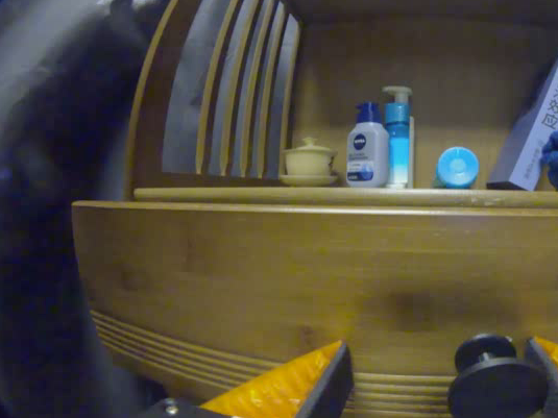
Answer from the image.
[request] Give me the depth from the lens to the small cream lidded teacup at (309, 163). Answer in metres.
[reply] 0.48
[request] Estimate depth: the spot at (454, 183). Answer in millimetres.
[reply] 226
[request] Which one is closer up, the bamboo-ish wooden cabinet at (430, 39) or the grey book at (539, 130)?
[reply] grey book
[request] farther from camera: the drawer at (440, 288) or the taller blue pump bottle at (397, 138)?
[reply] taller blue pump bottle
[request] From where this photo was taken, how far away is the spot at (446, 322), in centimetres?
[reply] 13
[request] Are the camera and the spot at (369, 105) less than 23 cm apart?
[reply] no
